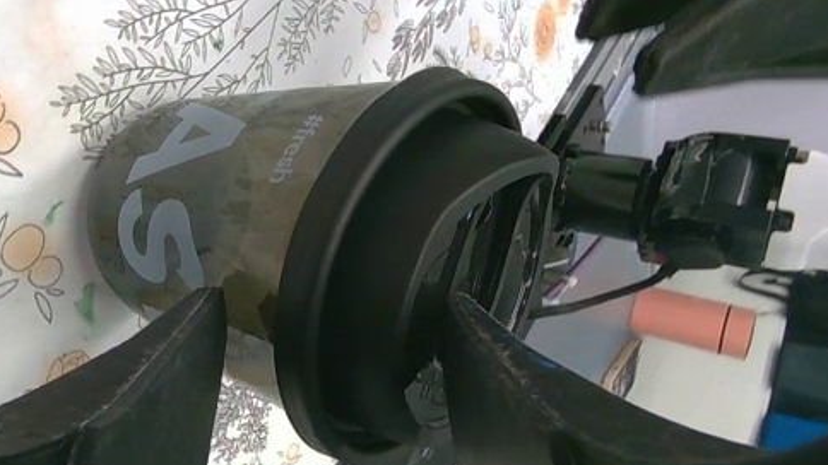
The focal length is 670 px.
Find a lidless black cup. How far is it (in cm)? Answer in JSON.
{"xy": [337, 207], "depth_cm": 12.0}
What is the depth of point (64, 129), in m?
0.179
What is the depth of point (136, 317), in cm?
21.0
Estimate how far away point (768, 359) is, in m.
2.400
